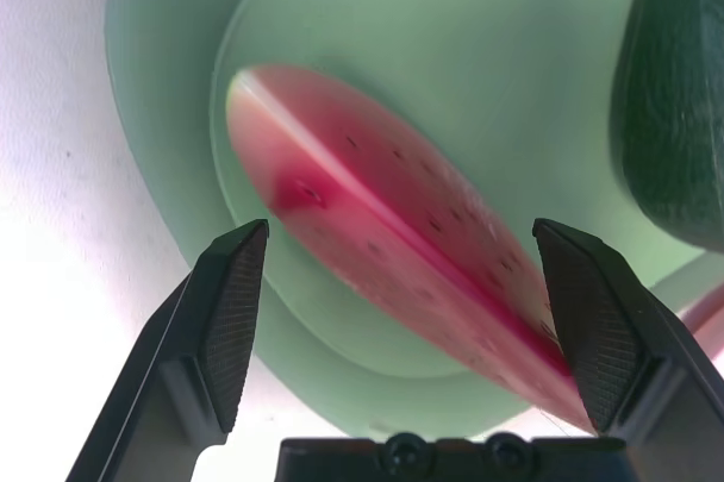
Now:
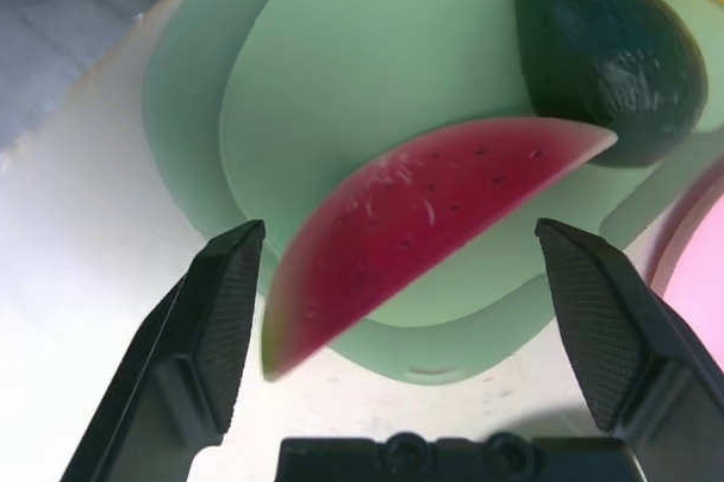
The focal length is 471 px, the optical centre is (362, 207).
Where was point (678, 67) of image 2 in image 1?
out of view
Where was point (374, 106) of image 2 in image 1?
[436, 80]
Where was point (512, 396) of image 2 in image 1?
hidden
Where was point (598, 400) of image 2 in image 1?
on the gripper
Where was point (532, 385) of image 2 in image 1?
hidden
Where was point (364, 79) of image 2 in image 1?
[435, 40]
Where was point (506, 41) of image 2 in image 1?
[610, 50]
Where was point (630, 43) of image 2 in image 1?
out of view
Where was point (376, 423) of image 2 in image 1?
hidden
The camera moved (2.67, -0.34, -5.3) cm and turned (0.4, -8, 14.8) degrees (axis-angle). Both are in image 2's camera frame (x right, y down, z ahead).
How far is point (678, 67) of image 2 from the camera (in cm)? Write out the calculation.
In image 1: out of view, so can't triangulate
Estimated depth ~ 16.2 cm
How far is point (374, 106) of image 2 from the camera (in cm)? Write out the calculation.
In image 1: (436, 80)
Lens distortion: small
With the camera's turn undone = (436, 80) rotated by (-0.4, 8, -14.8) degrees = (468, 56)
Shift in x = 468 - 374 = 94 px
Pixels from centre = 468 - 362 = 106 px
Depth = (focal length * move right - pixels from centre * move ahead) / shift = (471 * 2.67 - 106 * (-5.3)) / 94 = (1257.57 - (-561.8)) / 94 = 1819.37 / 94 = 19.4 cm
